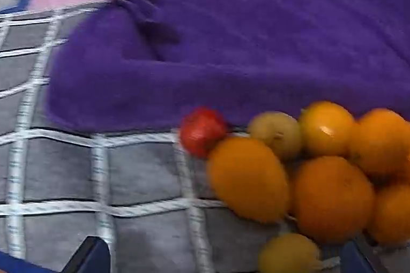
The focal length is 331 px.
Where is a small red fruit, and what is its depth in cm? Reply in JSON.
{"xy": [202, 131], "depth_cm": 15.4}
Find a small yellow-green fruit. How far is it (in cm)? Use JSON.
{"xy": [288, 258], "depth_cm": 12.7}
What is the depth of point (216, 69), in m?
0.153
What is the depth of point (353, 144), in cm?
15.0
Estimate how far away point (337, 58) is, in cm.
23.8
